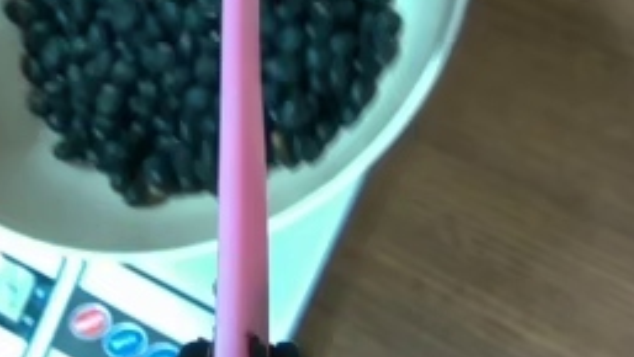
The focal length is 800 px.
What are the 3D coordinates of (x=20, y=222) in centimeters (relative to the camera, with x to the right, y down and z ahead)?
(-7.5, 1.1, 20.0)

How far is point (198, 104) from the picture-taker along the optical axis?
23.6 centimetres

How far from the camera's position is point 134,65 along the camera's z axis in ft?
0.785

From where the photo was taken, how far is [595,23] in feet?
0.923

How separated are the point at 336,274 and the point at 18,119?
12.0cm

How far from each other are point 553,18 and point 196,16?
128mm

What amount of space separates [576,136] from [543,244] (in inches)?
1.51

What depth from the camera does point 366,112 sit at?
0.775 ft

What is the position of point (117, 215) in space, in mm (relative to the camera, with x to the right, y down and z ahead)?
(-58, 10, 229)

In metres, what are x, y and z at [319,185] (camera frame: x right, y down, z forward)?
(0.000, 0.001, 0.194)

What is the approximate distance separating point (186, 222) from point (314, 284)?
0.060 metres

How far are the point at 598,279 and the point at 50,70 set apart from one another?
19.1cm

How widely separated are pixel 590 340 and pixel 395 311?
0.205ft

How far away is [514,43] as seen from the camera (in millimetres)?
284

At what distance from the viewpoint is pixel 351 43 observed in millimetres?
236

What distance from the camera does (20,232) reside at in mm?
192

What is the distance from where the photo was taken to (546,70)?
0.282 meters

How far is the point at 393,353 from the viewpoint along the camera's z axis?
0.281 meters
